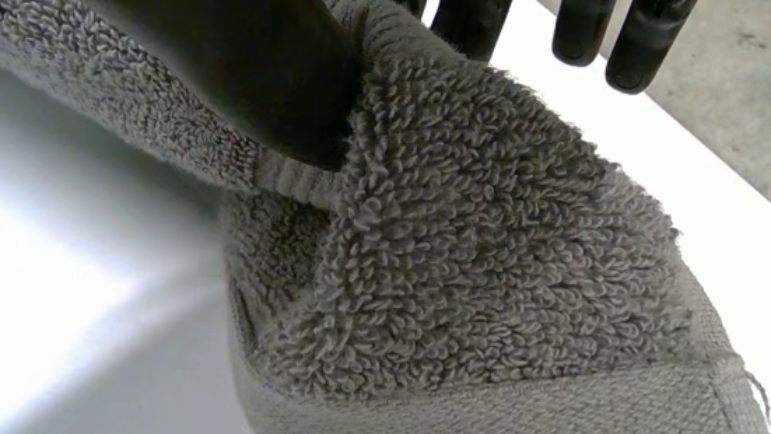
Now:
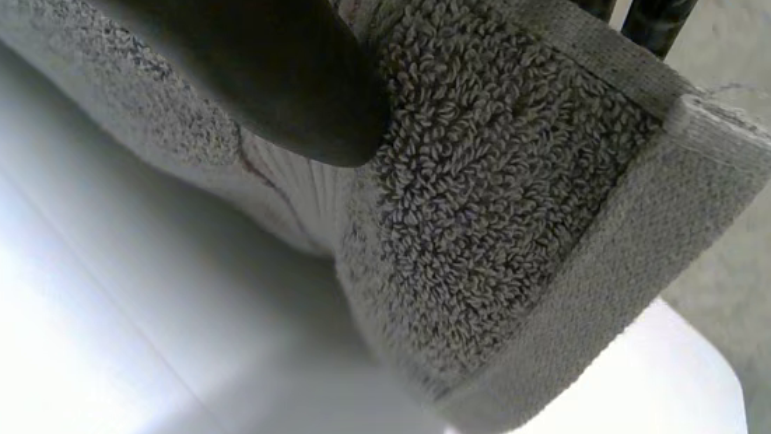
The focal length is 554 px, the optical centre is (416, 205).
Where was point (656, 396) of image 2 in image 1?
[757, 287]
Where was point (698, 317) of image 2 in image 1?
out of view
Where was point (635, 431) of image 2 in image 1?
[741, 325]
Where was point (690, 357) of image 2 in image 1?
out of view
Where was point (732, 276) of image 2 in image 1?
out of view
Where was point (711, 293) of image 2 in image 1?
out of view
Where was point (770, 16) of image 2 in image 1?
out of view
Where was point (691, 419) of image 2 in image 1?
out of view
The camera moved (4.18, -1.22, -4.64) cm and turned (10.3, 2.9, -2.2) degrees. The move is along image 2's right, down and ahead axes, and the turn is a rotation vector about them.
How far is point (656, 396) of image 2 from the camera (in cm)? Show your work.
In image 1: (757, 287)
Lens distortion: small
Without the rotation = (757, 287) rotated by (-10.3, -2.9, 2.2) degrees = (729, 402)
Shift in x = 729 - 656 = 73 px
Pixels from centre = 729 - 416 = 313 px
Depth = (focal length × move right - pixels from centre × move ahead) / shift = (554 × 4.18 - 313 × (-4.64)) / 73 = (2315.72 - (-1452.32)) / 73 = 3768.04 / 73 = 51.6 cm
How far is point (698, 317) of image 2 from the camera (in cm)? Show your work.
In image 1: out of view, so can't triangulate
Depth ≈ 66.1 cm
